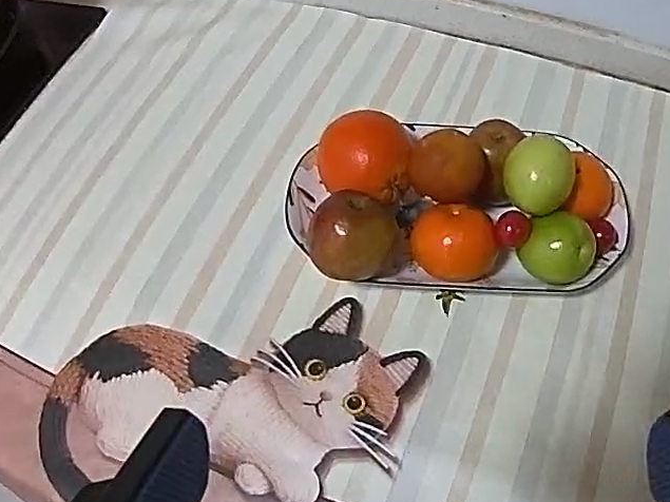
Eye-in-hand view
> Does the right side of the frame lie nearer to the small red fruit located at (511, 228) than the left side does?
yes
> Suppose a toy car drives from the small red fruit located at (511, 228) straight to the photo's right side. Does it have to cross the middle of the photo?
no
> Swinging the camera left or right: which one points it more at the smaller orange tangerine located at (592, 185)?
right
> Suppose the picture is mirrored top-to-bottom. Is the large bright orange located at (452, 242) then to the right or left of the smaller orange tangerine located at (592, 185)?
left
